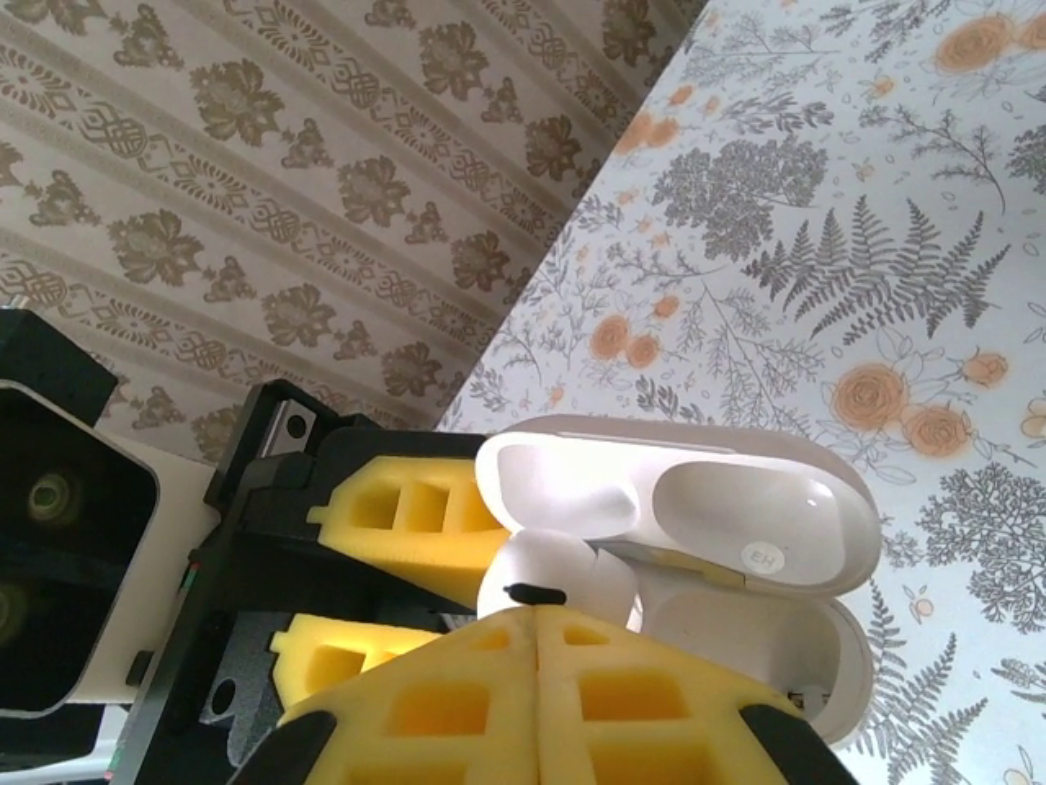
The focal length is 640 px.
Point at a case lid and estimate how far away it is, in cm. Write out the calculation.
Location: (760, 511)
Opposite edges: (476, 458), (880, 531)
Size in the image = sqrt((880 - 476)**2 + (531 - 458)**2) = 411 px
Physical size ~ 5.8 cm
Distance = focal length * physical size / size in the image = 640 * 5.8 / 411 = 9.0 cm
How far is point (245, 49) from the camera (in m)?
0.511
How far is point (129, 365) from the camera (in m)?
0.571
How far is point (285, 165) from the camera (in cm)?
56.2
